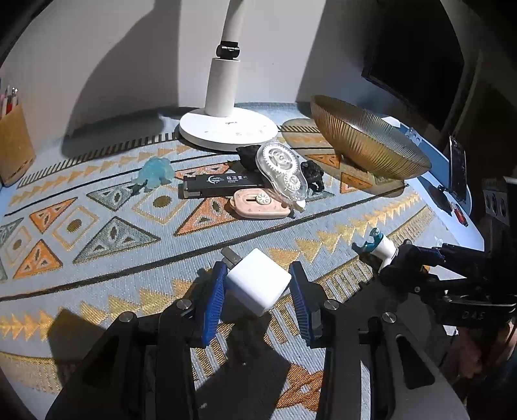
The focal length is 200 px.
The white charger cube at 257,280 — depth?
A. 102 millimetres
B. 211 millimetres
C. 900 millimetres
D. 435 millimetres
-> A
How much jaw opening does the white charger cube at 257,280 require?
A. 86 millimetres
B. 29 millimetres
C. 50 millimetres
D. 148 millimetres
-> B
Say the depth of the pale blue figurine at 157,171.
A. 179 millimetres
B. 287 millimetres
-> A
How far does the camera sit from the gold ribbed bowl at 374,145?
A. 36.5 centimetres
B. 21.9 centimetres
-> B
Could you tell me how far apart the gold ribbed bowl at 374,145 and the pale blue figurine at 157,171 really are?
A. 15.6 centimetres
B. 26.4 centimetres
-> B
